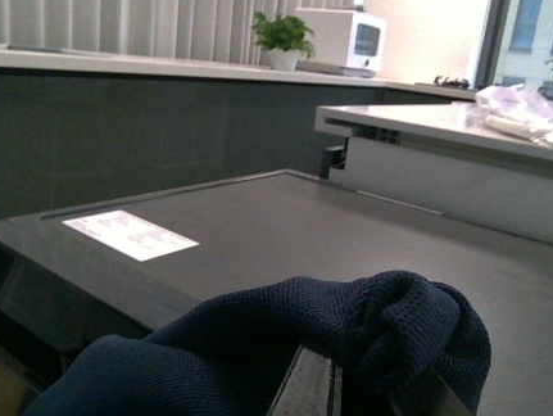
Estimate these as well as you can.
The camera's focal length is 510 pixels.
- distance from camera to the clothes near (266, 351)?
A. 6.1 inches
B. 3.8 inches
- B. 3.8 inches
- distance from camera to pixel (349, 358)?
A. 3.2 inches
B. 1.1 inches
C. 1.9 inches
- A. 3.2 inches
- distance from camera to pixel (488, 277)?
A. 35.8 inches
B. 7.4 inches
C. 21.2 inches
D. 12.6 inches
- C. 21.2 inches
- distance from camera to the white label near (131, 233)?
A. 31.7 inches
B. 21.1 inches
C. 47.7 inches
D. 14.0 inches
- B. 21.1 inches
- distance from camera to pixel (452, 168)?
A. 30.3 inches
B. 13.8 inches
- A. 30.3 inches
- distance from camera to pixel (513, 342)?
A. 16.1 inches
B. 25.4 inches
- A. 16.1 inches
